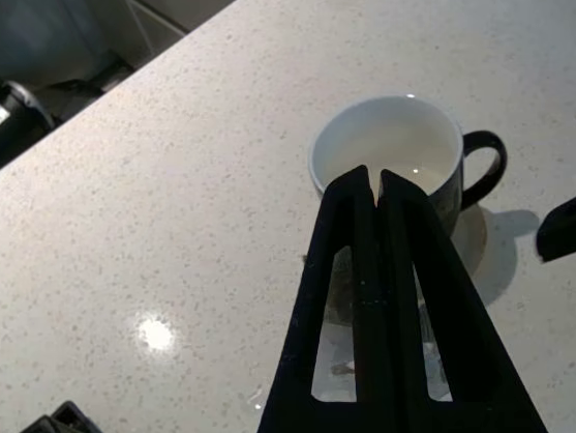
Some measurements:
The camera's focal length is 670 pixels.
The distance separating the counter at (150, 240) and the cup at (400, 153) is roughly 21.7 cm.
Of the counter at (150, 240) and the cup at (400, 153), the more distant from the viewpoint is the counter.
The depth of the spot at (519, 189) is 47.1 cm.
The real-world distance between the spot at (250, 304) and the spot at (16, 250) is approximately 21.0 cm.
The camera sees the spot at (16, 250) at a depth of 54.8 cm.
